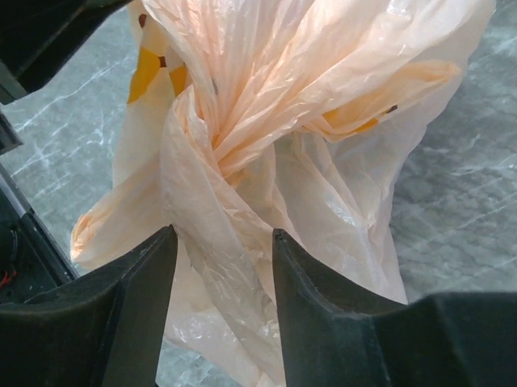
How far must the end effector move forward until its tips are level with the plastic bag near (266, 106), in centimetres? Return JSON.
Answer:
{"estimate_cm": 2.8}
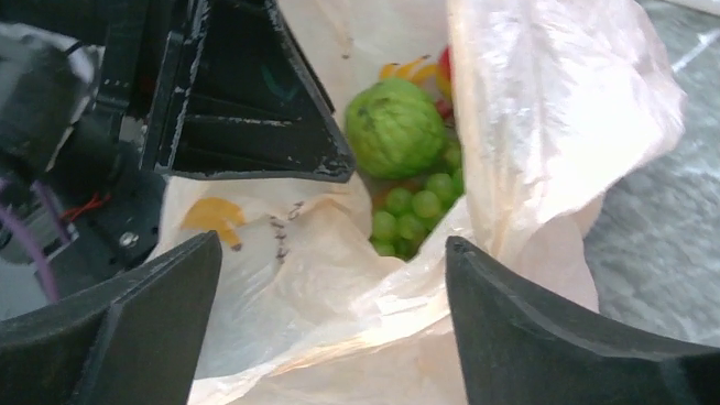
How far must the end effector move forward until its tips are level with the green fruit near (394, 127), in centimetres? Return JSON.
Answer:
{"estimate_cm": 15.6}
